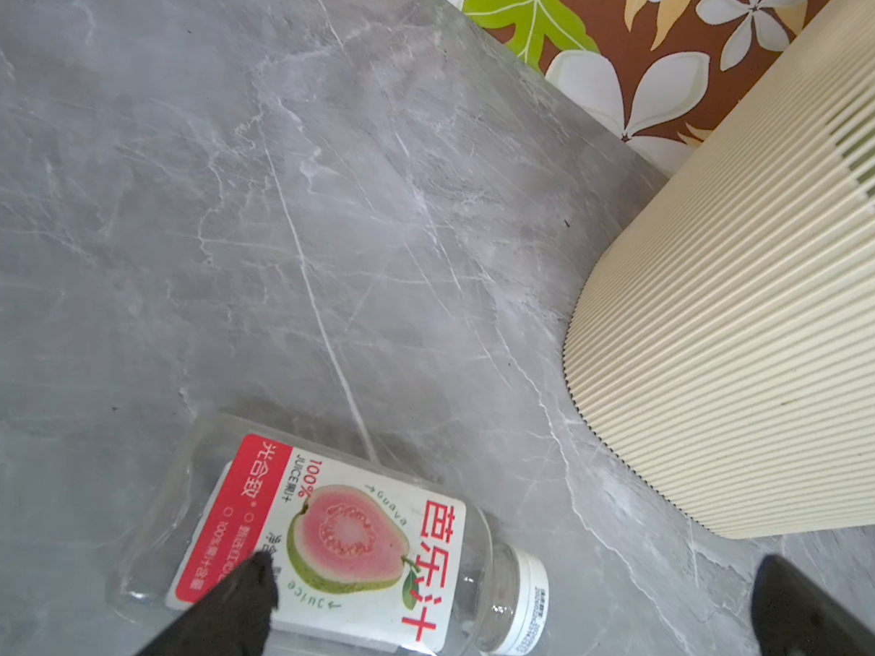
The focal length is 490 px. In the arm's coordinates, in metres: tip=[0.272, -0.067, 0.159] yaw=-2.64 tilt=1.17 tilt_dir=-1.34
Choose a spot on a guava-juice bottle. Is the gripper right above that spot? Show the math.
Guava-juice bottle: pixel (399, 583)
Spot straight below the gripper: (351, 627)
Gap right in the picture ≈ 0.015 m
Gap up in the picture ≈ 0.013 m
Picture right, in the arm's axes = (cos(yaw), sin(yaw)) = (cos(-2.64), sin(-2.64)) = (-0.877, -0.481)
Picture up, in the arm's axes = (-sin(yaw), cos(yaw)) = (0.481, -0.877)
Move = gap right × picture right + gap up × picture up = 0.015 × (-0.877, -0.481) + 0.013 × (0.481, -0.877) = (-0.007, -0.019) m
Target = tip + move = (0.272, -0.067) + (-0.007, -0.019) = (0.265, -0.086) m
Distance to move = √((-0.007)² + (-0.019)²) = 0.02025 m
Lined up (within 0.02 m)? 0.02025 ≥ 0.02, so no
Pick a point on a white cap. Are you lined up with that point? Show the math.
White cap: pixel (529, 610)
Spot straight below the gripper: (351, 627)
Gap right in the picture ≈ 0.075 m
Gap up in the picture ≈ 0.008 m
Picture right, in the arm's axes = (cos(yaw), sin(yaw)) = (cos(-2.64), sin(-2.64)) = (-0.877, -0.481)
Picture up, in the arm's axes = (-sin(yaw), cos(yaw)) = (0.481, -0.877)
Move = gap right × picture right + gap up × picture up = 0.075 × (-0.877, -0.481) + 0.008 × (0.481, -0.877) = (-0.062, -0.043) m
Target = tip + move = (0.272, -0.067) + (-0.062, -0.043) = (0.210, -0.110) m
Distance to move = √((-0.062)² + (-0.043)²) = 0.075 m
Lined up (within 0.02 m)? 0.075 ≥ 0.02, so no
